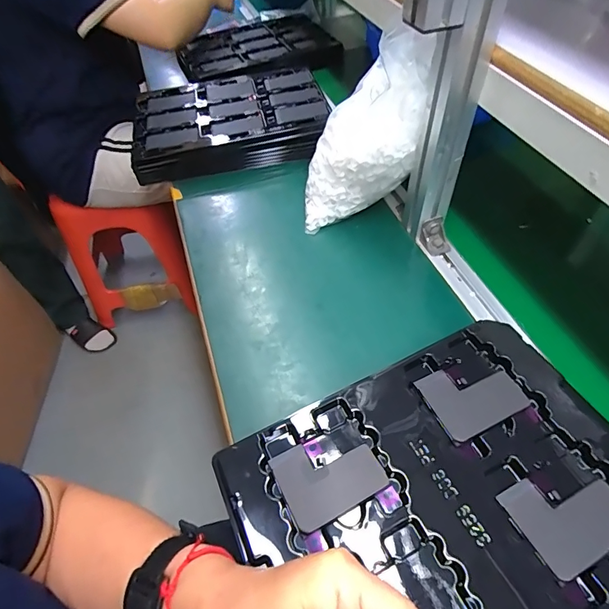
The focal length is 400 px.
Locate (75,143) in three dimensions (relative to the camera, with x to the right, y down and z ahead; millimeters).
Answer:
(-520, -365, 918)

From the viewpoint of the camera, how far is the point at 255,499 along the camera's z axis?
11.72 inches

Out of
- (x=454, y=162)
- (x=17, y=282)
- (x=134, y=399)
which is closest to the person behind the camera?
(x=454, y=162)

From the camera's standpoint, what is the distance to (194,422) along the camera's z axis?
4.445ft

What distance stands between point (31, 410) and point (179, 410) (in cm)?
43.0

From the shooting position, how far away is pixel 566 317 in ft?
2.69

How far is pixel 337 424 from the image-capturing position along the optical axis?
338mm

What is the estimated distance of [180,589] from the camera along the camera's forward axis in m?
0.24

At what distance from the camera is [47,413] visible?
1255 millimetres

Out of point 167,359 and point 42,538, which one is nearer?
point 42,538

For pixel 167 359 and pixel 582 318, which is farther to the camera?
pixel 167 359

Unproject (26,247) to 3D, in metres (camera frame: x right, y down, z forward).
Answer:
(-0.741, -0.152, 1.078)

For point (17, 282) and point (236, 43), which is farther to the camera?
point (17, 282)

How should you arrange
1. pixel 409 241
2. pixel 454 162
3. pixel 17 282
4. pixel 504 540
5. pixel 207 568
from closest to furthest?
pixel 207 568, pixel 504 540, pixel 454 162, pixel 409 241, pixel 17 282

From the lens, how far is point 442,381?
13.93 inches

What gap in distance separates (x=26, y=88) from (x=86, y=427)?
0.95m

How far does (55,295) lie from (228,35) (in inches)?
33.71

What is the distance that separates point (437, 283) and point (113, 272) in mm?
1289

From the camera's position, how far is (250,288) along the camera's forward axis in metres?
0.51

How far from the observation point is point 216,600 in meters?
0.22

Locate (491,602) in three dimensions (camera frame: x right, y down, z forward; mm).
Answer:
(117, 186, 253)

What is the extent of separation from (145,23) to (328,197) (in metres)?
0.59

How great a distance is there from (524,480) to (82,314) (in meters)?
1.28
